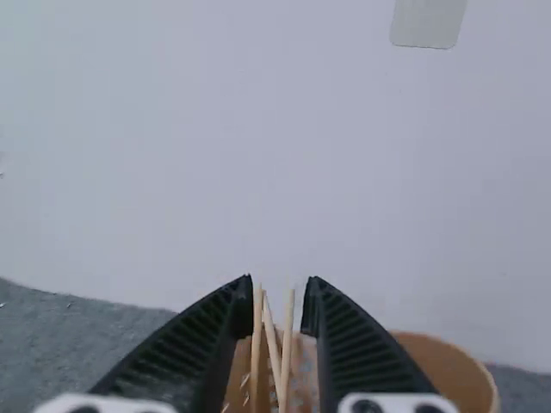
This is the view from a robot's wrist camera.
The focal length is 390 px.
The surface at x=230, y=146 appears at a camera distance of 412 millimetres.
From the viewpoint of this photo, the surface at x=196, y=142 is 420 millimetres away.
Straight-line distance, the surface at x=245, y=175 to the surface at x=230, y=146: 35 millimetres.
